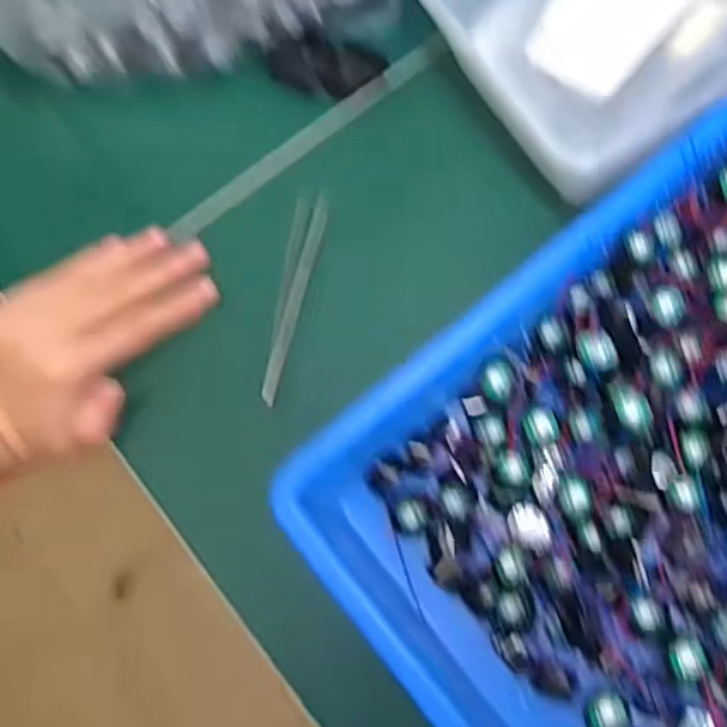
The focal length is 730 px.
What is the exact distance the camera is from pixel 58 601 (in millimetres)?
1214

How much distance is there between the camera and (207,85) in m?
0.49

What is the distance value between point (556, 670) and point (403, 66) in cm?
36.1

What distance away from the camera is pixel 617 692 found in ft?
1.04

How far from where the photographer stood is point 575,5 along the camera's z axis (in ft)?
1.23

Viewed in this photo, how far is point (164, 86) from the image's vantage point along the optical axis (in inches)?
19.68

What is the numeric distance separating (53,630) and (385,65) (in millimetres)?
1039

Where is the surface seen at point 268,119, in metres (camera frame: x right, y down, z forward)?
(-0.053, -0.158, 0.476)

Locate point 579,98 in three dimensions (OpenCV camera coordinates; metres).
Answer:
(0.121, -0.149, 0.377)

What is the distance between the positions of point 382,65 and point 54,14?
212 mm

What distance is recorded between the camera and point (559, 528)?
33.4cm

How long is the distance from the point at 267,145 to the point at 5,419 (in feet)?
0.69

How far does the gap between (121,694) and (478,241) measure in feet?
3.35

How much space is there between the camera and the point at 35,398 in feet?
1.41

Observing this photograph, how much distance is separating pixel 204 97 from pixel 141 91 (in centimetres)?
4.1

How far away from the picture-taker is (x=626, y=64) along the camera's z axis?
1.182ft

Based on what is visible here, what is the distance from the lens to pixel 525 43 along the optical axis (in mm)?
394

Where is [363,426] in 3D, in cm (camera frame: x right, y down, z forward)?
(0.5, 2.8, 35.4)
